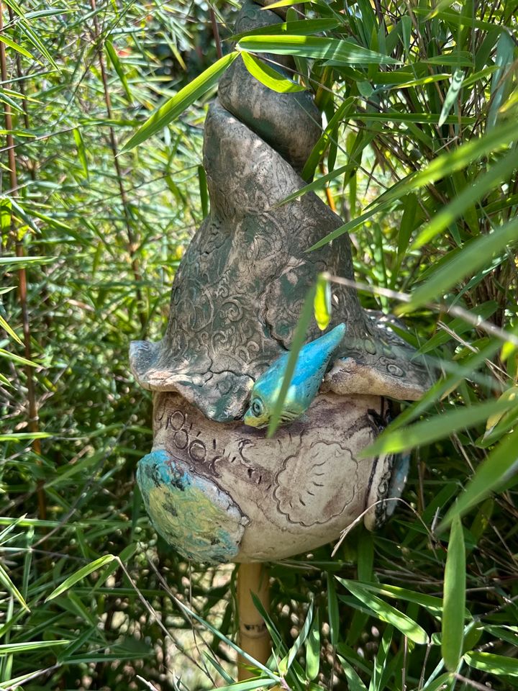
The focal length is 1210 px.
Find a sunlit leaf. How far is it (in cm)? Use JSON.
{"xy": [455, 597], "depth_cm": 66.7}
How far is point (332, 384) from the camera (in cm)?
79.2
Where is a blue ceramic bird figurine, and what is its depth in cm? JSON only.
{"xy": [299, 381], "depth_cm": 76.2}
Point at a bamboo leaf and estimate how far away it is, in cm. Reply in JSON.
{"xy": [314, 49], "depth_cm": 71.9}
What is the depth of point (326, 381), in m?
0.792
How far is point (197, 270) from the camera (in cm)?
82.5
